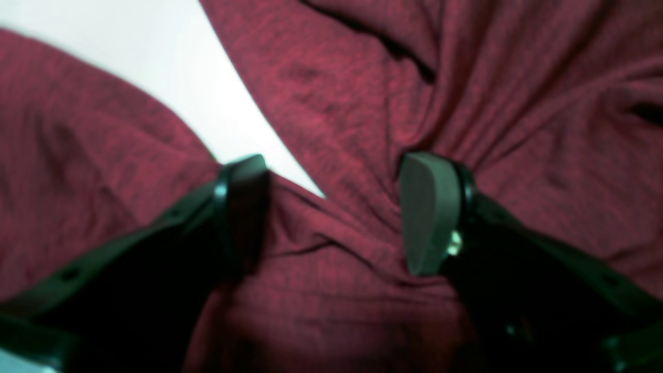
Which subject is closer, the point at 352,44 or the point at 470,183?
the point at 470,183

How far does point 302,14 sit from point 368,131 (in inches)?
2.62

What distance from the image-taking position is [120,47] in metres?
0.13

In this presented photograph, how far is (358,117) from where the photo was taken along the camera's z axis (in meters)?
0.11

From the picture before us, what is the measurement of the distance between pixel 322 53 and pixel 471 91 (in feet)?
0.22

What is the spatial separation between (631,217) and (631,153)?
0.091 feet

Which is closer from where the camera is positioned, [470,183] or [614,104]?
[470,183]

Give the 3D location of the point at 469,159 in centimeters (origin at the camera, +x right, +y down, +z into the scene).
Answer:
(5.1, -1.2, 10.9)

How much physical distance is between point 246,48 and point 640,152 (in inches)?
7.04

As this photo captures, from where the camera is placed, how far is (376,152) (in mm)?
109

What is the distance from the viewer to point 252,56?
12.8 centimetres

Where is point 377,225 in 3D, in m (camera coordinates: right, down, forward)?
(0.016, 0.014, 0.109)

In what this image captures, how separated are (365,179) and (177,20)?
0.11 metres

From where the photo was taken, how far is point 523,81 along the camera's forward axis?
0.391 feet

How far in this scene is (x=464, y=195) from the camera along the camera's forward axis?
76mm

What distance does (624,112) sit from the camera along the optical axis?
4.77 inches

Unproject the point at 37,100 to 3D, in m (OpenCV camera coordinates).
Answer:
(-0.139, -0.041, 0.127)

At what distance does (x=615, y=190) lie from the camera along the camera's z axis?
0.12 metres

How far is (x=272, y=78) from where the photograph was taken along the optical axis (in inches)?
5.00

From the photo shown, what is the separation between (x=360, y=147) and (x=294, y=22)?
0.227 feet

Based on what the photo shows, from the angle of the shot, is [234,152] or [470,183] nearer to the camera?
[470,183]
